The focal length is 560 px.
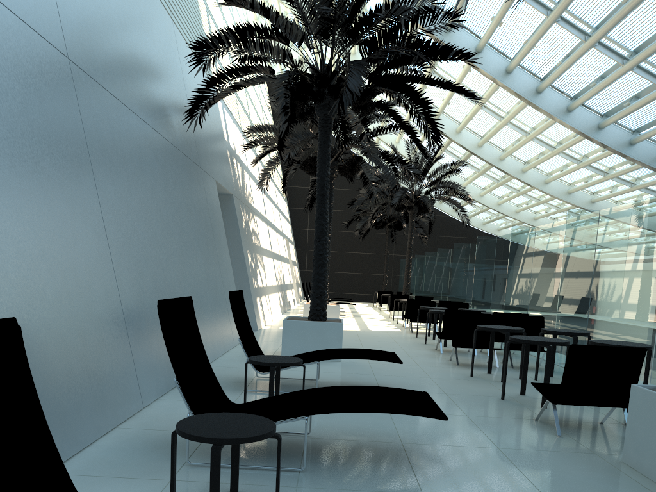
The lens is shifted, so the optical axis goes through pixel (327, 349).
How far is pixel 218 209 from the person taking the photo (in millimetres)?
11100

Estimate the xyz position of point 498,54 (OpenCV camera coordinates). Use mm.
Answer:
(4495, -7817, 14760)

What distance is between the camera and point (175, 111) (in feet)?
29.0

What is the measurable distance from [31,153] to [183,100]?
6.14 m

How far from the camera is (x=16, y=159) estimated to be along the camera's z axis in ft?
12.8

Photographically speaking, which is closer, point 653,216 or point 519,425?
point 519,425

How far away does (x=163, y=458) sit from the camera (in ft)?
13.3

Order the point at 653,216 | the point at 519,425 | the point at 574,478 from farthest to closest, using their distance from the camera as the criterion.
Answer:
the point at 653,216 → the point at 519,425 → the point at 574,478

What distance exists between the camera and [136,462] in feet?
12.9

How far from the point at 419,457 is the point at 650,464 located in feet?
5.56

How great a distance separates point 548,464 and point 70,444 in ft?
11.8

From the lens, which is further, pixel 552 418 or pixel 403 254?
pixel 403 254

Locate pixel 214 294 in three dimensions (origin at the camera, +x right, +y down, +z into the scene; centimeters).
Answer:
(-192, -94, 948)

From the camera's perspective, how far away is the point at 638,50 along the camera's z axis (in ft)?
38.5

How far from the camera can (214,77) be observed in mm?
8843

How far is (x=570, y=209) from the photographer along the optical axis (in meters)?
8.86

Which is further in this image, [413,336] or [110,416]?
[413,336]

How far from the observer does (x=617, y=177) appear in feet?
59.3

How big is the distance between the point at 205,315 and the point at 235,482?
5.45 m

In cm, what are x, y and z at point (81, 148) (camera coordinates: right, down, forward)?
(-221, -181, 500)

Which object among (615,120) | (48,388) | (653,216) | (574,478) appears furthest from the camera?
(615,120)

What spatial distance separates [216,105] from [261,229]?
5.27m

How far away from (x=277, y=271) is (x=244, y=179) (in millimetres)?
5195
